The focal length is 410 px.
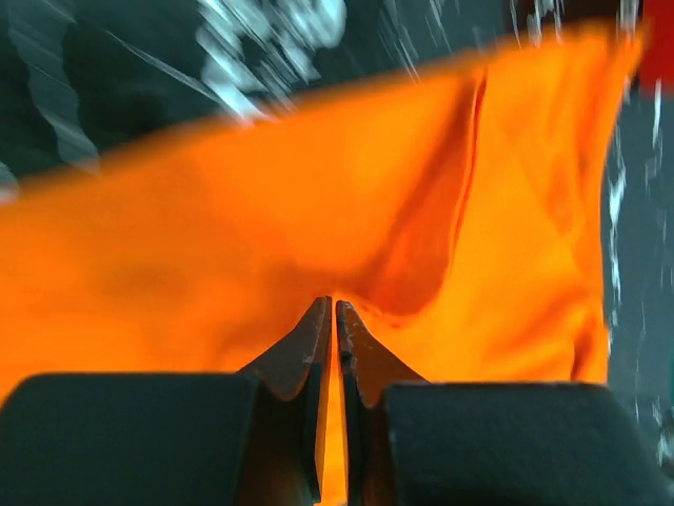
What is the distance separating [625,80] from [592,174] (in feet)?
0.178

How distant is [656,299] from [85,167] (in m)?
0.402

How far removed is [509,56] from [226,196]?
15.3 centimetres

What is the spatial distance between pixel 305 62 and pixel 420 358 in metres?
0.149

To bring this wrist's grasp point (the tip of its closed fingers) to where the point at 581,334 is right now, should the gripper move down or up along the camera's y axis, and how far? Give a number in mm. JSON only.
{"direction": "down", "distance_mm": 27}

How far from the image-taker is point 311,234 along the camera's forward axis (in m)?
0.176

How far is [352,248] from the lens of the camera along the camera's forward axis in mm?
187

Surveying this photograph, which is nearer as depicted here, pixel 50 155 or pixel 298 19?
pixel 50 155

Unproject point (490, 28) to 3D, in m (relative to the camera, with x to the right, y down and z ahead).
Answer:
(0.072, -0.108, 0.193)

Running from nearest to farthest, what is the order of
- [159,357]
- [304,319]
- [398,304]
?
[304,319] < [159,357] < [398,304]

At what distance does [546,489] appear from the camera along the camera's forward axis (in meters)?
0.029

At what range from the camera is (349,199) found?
0.585 feet

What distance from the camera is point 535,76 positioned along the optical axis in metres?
0.205

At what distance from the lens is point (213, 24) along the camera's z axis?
145mm

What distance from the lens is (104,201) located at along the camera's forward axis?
143mm

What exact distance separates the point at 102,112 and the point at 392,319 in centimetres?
14.5

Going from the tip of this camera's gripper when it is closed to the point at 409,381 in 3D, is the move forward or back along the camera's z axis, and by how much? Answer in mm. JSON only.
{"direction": "back", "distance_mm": 71}

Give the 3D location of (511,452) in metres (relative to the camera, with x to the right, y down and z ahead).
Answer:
(0.013, 0.015, 0.030)

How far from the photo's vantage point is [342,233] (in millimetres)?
182

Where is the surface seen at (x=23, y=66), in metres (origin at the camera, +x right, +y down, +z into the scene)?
(-0.099, -0.059, 0.127)

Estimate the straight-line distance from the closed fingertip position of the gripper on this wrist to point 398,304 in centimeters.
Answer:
5.7

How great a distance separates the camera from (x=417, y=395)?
40 millimetres

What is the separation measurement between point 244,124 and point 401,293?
0.339ft

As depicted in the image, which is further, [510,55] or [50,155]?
[510,55]

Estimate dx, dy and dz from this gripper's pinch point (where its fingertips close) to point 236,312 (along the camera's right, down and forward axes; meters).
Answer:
(-0.041, 0.004, 0.024)

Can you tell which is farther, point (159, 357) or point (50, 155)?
point (159, 357)

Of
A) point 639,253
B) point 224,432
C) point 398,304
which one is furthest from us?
point 639,253
